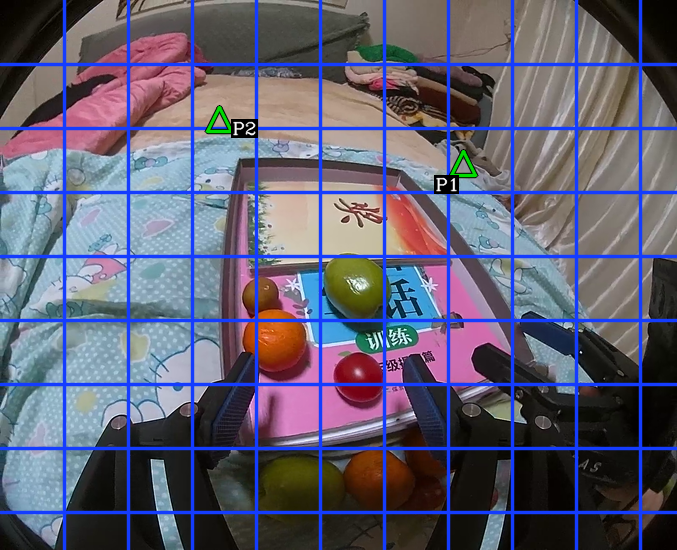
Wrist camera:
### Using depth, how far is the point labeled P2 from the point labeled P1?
121.4 centimetres

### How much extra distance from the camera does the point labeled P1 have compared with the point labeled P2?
70.9 centimetres

